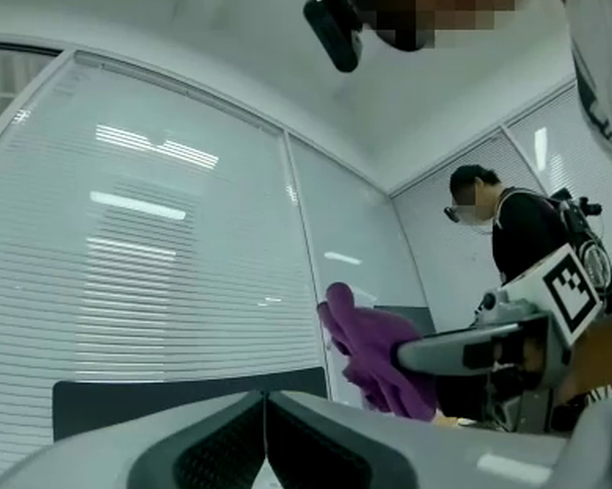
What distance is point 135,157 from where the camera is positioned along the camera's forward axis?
2.330 ft

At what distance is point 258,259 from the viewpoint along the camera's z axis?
88.1cm

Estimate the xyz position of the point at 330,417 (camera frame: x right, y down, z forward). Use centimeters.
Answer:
(1.1, 6.1, 7.2)

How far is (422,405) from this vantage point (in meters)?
0.151

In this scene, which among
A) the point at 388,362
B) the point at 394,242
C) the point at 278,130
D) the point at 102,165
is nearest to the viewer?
the point at 388,362

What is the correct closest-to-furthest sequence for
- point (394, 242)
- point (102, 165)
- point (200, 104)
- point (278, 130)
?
point (102, 165) < point (200, 104) < point (278, 130) < point (394, 242)

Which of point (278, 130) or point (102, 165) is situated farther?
point (278, 130)

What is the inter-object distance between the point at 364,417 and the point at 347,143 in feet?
7.872

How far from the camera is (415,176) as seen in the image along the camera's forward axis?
216.7 cm

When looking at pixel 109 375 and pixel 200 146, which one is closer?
pixel 109 375

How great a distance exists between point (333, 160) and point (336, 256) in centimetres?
90.6

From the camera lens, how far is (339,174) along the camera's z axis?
1772 mm

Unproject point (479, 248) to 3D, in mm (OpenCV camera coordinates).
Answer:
(1362, -4, 1711)

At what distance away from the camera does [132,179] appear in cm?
66.7

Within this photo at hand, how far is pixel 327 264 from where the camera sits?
116.0cm

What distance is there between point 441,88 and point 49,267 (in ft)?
10.419

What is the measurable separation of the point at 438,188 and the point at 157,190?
2146 mm

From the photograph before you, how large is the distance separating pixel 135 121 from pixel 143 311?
0.791 m

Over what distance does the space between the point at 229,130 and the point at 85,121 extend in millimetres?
687

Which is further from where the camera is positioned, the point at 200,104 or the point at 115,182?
the point at 200,104

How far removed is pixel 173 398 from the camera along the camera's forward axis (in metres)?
0.435

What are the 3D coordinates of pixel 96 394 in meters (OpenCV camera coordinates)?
(-0.446, 0.317, 0.323)

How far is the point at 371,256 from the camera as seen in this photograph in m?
1.530
